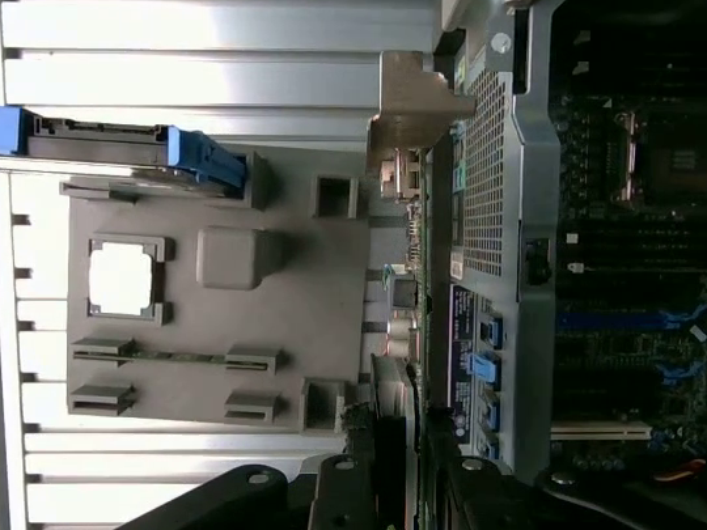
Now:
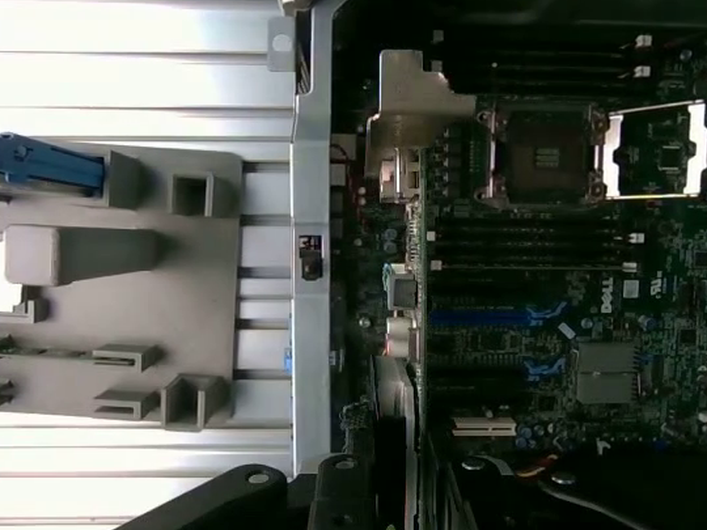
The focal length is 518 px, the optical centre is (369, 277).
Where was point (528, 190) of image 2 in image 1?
[664, 192]
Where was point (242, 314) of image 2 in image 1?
[366, 318]
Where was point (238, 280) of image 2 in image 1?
[366, 283]
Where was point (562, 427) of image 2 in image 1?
[692, 430]
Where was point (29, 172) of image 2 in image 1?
[209, 172]
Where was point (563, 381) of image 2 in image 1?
[694, 384]
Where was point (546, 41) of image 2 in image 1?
[686, 42]
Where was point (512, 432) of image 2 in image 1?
[646, 436]
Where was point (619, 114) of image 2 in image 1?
out of view
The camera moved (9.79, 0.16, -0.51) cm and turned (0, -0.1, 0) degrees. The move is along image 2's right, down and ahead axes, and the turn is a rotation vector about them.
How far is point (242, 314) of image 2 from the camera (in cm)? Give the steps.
Same point in image 1: (366, 318)
Lens distortion: small
Corrected for the turn = (366, 318) rotated by (0, 0.1, 0) degrees = (367, 318)
Shift in x = 367 - 242 = 125 px
Pixels from centre = 367 - 369 = -2 px
Depth = (focal length * move right - pixels from centre * move ahead) / shift = (518 * 9.79 - (-2) * (-0.51)) / 125 = (5071.22 - 1.02) / 125 = 5070.2 / 125 = 40.6 cm
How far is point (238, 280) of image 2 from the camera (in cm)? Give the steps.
Same point in image 1: (366, 283)
Lens distortion: small
Corrected for the turn = (366, 283) rotated by (0, 0.1, 0) degrees = (367, 283)
Shift in x = 367 - 238 = 129 px
Pixels from centre = 367 - 369 = -2 px
Depth = (focal length * move right - pixels from centre * move ahead) / shift = (518 * 9.79 - (-2) * (-0.51)) / 129 = (5071.22 - 1.02) / 129 = 5070.2 / 129 = 39.3 cm
